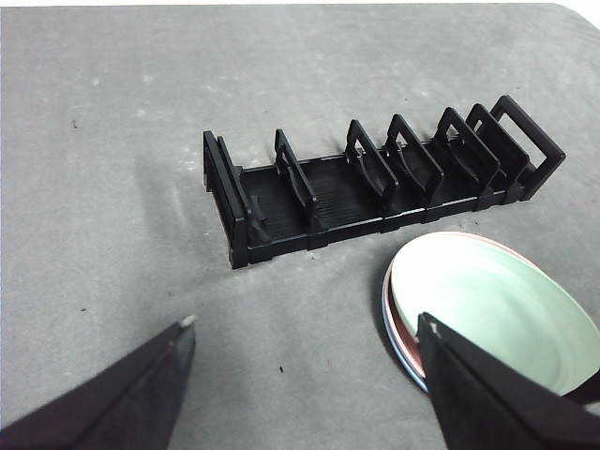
the rack at column 328, row 192 left or right of hand ... Right.
forward distance from the fingertips along the gripper's axis to the green plate at column 487, row 304 ... 28.6 centimeters.
the green plate at column 487, row 304 L/R of the jaws ... Right.
